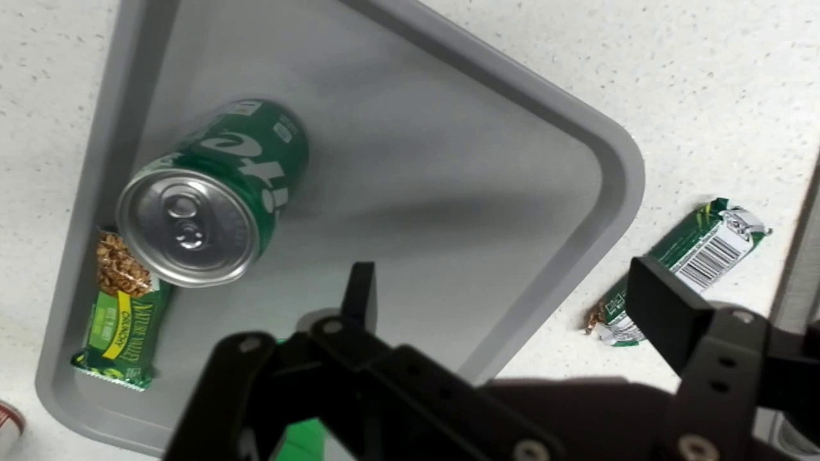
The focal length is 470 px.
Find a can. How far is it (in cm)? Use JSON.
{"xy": [200, 203], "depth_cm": 17.9}
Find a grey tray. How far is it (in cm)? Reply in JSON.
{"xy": [474, 186], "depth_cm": 29.4}
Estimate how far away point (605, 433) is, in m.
0.081
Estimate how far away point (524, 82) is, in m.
0.247
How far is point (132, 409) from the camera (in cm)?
39.0
